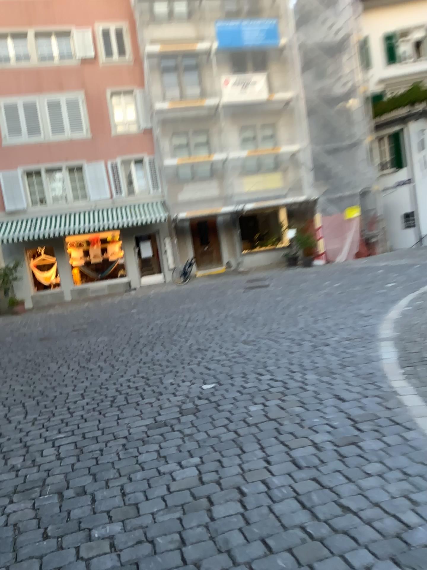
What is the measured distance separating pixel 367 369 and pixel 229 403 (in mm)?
1378

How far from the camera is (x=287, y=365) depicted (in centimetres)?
484

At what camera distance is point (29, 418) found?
4.16m

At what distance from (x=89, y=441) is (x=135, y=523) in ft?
4.07

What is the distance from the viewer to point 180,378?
483cm

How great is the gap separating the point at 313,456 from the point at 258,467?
0.35 metres

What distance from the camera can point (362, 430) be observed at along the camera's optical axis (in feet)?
10.2

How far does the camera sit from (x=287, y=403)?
3783mm

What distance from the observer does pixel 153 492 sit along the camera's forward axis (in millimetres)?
2658

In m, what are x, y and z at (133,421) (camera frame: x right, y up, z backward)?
(-0.64, -1.14, -3.80)

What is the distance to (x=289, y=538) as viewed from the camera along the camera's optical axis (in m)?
2.10

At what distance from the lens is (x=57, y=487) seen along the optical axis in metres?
2.85

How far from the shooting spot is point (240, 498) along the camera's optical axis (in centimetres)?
247

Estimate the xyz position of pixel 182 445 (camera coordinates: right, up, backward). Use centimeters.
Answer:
(-21, -114, -323)

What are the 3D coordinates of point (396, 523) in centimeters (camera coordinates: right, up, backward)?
(82, -109, -212)
